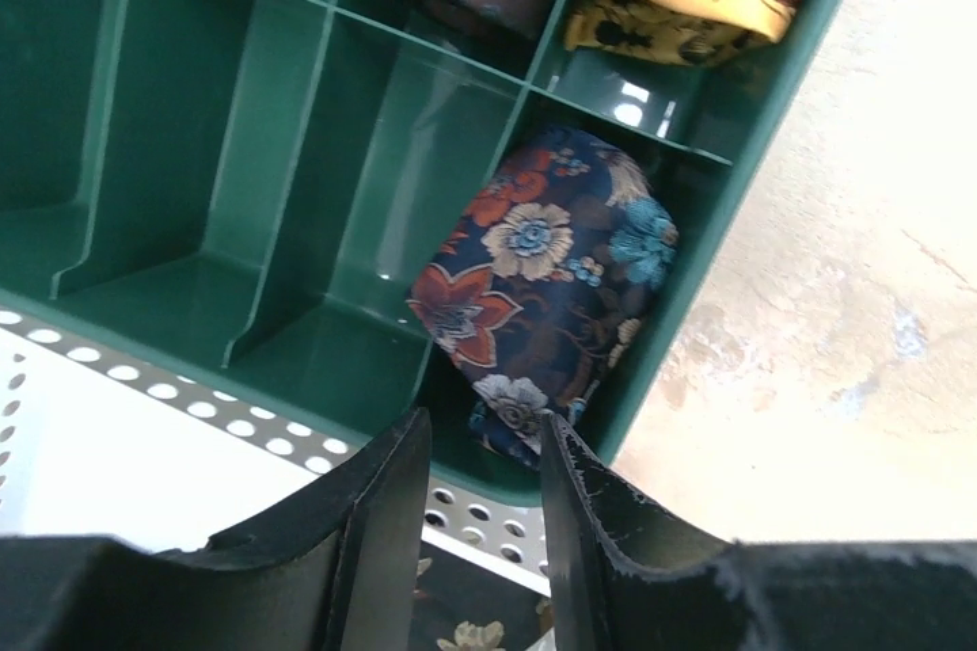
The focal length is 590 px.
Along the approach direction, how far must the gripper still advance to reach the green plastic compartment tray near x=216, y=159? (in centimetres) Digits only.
13.0

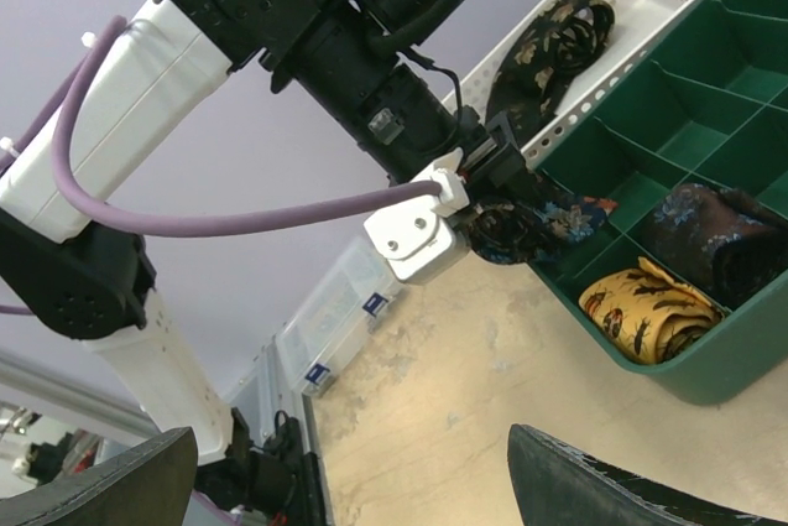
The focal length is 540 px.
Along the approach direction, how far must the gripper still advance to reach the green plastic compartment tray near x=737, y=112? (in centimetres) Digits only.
29.8

